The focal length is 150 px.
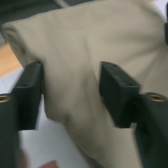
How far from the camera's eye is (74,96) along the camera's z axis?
0.112m

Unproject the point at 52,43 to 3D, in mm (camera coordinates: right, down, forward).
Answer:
(-26, -33, 122)

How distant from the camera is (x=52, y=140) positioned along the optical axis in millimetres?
217

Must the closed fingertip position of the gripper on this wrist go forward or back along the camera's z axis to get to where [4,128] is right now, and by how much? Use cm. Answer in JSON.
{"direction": "back", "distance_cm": 5.3}

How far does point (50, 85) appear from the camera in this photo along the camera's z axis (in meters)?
0.105

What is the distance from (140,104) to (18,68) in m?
0.256

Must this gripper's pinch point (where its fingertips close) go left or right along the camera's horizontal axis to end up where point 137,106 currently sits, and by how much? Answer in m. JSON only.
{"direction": "right", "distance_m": 0.038}

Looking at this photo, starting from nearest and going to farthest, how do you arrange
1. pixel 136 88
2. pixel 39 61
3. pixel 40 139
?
1. pixel 136 88
2. pixel 39 61
3. pixel 40 139

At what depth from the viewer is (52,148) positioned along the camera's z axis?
0.693ft

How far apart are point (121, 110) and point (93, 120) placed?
0.036m

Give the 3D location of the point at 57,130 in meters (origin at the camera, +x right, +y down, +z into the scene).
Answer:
(-0.041, 0.070, 0.226)

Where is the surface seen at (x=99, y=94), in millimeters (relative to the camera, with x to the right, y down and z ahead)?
(11, 8, 123)

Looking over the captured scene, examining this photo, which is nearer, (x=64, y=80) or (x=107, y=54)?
(x=64, y=80)

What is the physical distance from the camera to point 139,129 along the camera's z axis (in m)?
0.078

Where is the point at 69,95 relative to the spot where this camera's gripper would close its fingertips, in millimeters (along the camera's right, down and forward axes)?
(0, 13, 3)

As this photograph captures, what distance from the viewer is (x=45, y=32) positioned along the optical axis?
128 millimetres

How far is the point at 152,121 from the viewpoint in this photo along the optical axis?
66mm

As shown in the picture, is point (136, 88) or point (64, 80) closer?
point (136, 88)

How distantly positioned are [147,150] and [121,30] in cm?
13.8

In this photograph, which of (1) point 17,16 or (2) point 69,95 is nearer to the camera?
(2) point 69,95

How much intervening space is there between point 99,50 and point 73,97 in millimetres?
68

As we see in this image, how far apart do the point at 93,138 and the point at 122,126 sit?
0.037 m

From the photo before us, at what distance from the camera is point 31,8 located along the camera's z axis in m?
1.532

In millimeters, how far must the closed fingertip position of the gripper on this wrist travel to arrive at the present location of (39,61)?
26

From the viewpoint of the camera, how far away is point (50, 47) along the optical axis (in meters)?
0.117

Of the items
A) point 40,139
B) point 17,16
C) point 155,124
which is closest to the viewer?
point 155,124

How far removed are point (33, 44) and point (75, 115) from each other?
6.2cm
